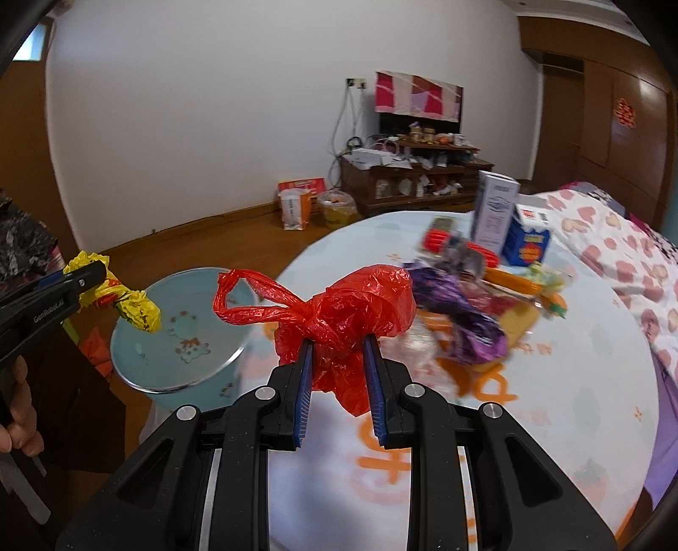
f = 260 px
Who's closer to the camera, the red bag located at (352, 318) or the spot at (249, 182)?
the red bag located at (352, 318)
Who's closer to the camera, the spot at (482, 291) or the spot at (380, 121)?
the spot at (482, 291)
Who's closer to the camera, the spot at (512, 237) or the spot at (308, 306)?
the spot at (308, 306)
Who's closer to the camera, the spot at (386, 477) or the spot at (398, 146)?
the spot at (386, 477)
